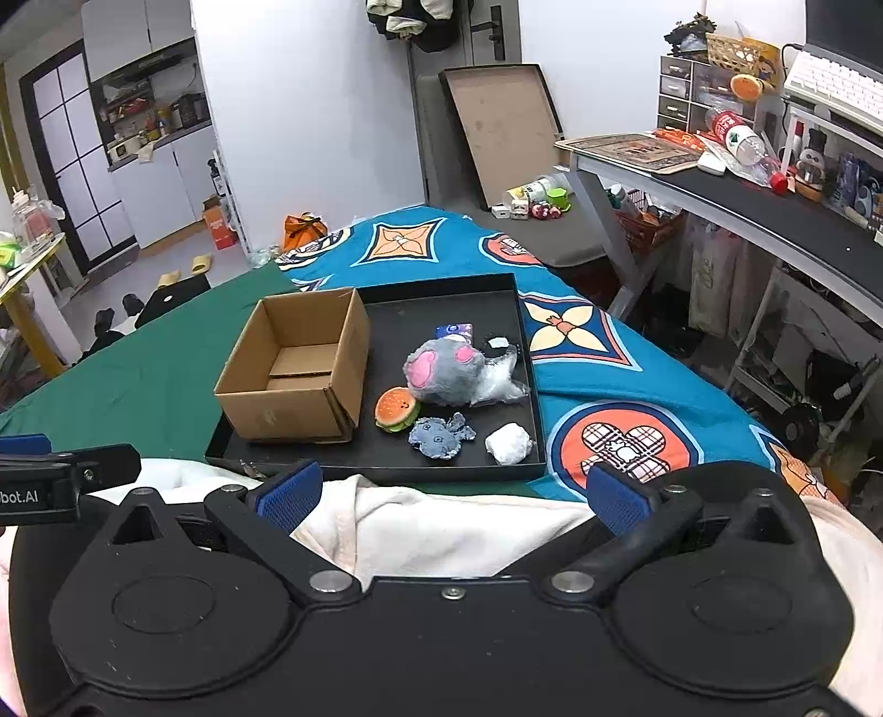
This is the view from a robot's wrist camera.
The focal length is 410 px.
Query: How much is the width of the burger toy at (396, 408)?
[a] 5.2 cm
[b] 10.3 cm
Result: a
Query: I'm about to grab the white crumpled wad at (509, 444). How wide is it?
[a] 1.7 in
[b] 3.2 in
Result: a
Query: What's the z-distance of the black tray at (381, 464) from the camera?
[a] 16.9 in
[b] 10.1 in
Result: a
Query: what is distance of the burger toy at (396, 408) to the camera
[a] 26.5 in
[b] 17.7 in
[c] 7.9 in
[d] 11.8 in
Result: b
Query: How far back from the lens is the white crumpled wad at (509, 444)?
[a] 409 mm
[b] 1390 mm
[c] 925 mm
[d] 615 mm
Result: a
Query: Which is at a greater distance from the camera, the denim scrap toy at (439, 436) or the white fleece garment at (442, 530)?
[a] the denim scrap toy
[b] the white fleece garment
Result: a
